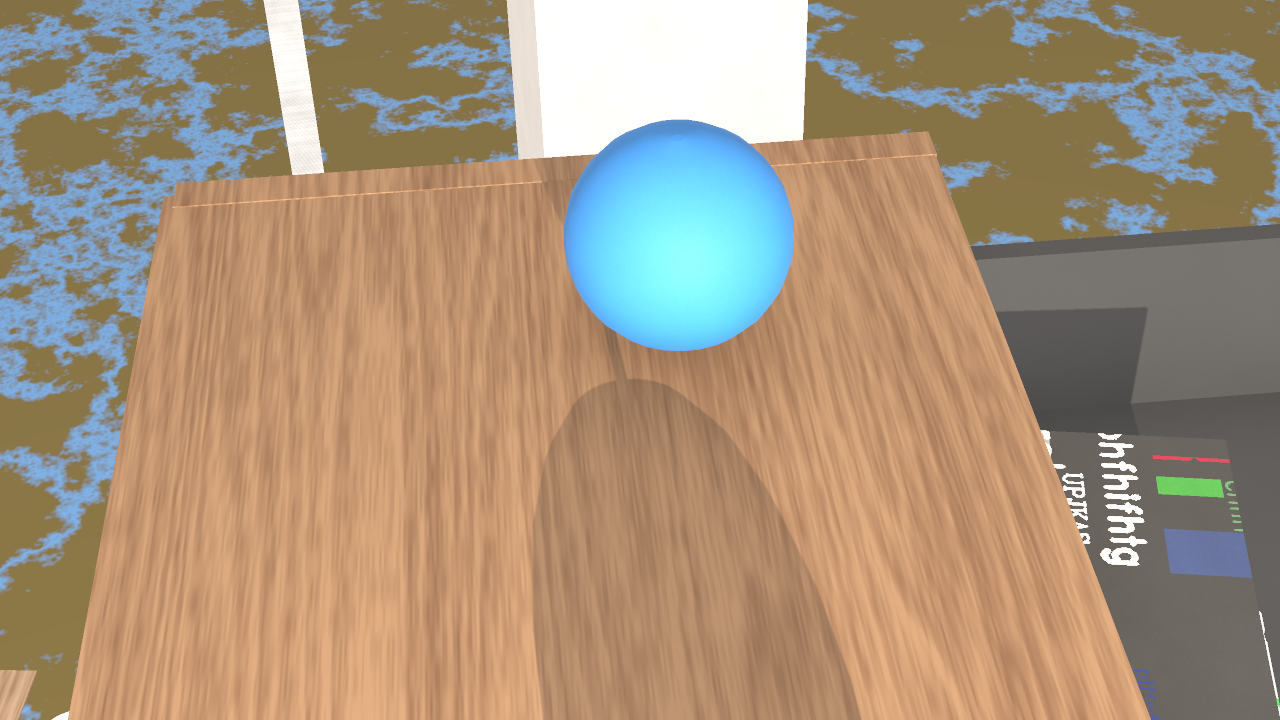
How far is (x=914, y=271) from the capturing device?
0.593 meters

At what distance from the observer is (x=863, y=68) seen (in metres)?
2.778

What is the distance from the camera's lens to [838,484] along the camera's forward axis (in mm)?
519

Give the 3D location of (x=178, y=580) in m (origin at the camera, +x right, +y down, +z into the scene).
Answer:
(-0.120, 0.057, 0.497)

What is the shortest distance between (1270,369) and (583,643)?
334 mm

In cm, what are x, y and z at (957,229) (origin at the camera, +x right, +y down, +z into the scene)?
(10.1, -4.2, 61.0)

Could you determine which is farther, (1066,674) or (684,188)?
(684,188)

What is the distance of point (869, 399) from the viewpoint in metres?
0.546

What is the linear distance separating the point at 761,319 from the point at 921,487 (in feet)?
0.278

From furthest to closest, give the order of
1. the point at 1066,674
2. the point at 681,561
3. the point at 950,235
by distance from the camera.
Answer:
the point at 950,235 > the point at 681,561 > the point at 1066,674

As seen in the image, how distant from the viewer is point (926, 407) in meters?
0.543

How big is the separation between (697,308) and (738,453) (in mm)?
42

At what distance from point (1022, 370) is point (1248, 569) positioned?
6.57 inches

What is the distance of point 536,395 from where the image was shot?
0.551m

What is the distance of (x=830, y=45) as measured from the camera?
2.831 metres

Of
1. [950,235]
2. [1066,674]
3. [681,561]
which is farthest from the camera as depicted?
[950,235]

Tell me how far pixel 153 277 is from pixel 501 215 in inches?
4.40

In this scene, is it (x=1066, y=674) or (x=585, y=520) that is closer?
(x=1066, y=674)

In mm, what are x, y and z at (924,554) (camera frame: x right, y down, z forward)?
(74, 51, 498)

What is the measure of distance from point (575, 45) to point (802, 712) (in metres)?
1.408

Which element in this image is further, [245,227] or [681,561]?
[245,227]

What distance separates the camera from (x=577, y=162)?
644 millimetres

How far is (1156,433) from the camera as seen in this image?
68.6 centimetres
